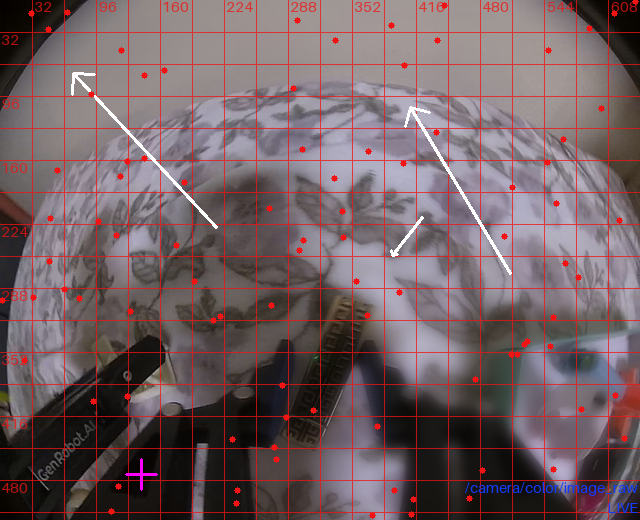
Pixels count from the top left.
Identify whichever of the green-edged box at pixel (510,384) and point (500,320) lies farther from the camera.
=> point (500,320)
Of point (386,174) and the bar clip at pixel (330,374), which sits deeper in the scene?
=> point (386,174)
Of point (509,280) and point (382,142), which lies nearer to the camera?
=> point (509,280)
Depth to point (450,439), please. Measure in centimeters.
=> 6.1
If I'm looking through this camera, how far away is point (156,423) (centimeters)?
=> 5.5
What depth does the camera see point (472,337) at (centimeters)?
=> 12.2
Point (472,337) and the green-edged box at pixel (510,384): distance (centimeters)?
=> 3.9
